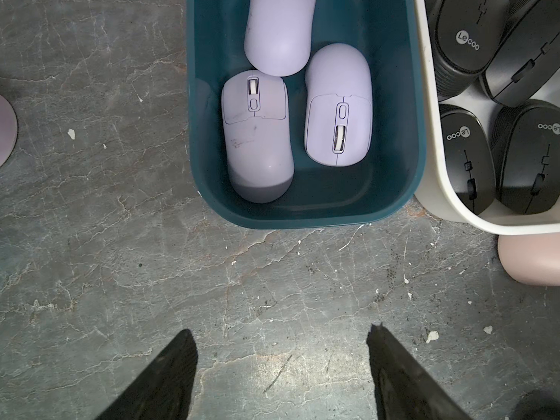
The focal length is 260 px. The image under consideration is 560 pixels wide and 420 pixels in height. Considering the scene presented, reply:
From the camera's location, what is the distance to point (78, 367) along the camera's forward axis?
0.23 metres

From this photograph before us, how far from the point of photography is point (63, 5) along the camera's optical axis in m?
0.26

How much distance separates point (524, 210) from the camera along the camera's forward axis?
0.729ft

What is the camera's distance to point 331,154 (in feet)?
0.72

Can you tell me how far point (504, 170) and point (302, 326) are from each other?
218mm

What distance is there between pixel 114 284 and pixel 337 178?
223mm

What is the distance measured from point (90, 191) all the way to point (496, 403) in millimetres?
409

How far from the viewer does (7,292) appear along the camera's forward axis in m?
0.24

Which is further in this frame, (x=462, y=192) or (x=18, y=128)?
(x=18, y=128)

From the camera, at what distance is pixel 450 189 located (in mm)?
174

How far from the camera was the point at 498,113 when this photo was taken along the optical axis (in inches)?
9.11

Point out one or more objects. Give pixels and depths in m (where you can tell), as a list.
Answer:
- black mice [536,154]: 0.211 m
- lilac mice [337,103]: 0.207 m
- teal bin [315,216]

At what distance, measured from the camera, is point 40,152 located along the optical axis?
24.5 centimetres

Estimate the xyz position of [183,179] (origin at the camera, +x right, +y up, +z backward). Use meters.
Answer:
(-0.091, 0.027, -0.243)

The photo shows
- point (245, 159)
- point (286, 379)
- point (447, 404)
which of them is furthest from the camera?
point (286, 379)

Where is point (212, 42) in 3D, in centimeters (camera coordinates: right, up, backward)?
(-5.8, 13.5, -21.8)

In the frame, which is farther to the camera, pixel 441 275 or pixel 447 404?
pixel 441 275

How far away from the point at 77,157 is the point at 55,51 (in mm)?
105
